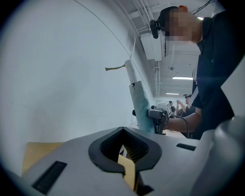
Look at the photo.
From where the picture was taken, the umbrella at 140,106 is about 8.2 inches away.
In this photo, of the surface at 77,78 and the surface at 132,43, the one closer to the camera is the surface at 77,78.
Seen from the camera, the surface at 90,129 lies at a depth of 20.5 inches.
The distance between the camera and the surface at 74,122 comes out to 15.5 inches.
The estimated depth of the surface at 115,70 from the camera is 30.4 inches.
